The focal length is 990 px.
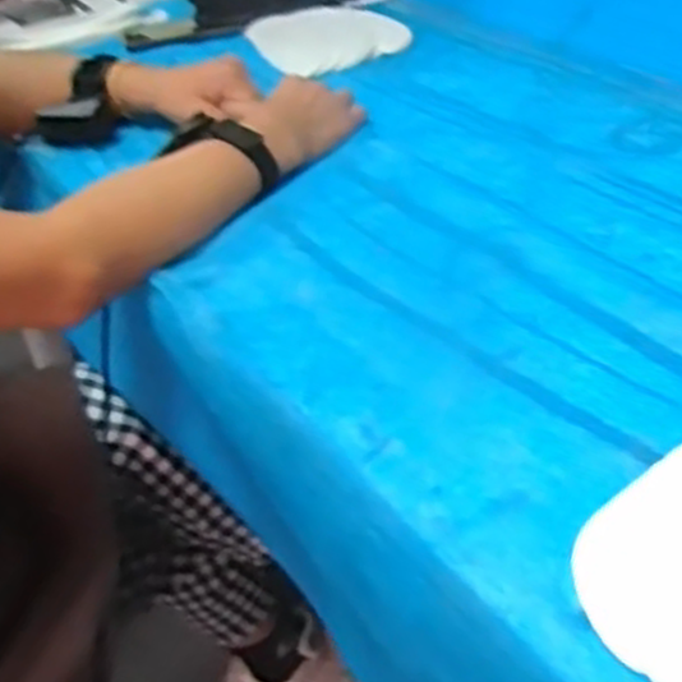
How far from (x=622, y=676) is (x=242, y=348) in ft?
1.046

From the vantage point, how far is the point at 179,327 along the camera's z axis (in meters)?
0.690

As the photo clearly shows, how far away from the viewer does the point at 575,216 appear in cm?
70.7

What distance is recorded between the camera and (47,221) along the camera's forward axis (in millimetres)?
659

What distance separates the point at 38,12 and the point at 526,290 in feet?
3.270

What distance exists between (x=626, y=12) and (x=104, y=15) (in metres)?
0.676

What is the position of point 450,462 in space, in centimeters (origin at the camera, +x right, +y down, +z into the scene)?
(5.7, 6.2, 51.7)

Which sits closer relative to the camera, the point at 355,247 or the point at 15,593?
the point at 355,247

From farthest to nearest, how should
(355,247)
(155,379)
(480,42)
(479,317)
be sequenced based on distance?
1. (480,42)
2. (155,379)
3. (355,247)
4. (479,317)

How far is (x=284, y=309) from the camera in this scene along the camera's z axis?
662mm

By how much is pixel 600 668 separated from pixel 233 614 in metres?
0.753

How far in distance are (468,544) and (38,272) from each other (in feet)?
1.140

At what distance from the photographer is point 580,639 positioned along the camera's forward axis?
0.419 m

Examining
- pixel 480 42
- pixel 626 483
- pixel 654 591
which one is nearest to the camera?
pixel 654 591

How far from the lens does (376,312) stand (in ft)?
2.129

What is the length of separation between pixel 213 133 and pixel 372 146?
0.149 meters

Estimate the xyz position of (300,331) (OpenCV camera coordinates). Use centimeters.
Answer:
(-2.5, -0.7, 63.7)

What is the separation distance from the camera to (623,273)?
638 mm

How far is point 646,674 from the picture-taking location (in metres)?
0.399

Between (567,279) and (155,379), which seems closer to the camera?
(567,279)

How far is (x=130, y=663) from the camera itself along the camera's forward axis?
125.7 cm

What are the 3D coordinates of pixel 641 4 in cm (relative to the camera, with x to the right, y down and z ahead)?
(34.6, -38.8, 109.0)

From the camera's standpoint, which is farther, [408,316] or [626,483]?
[408,316]
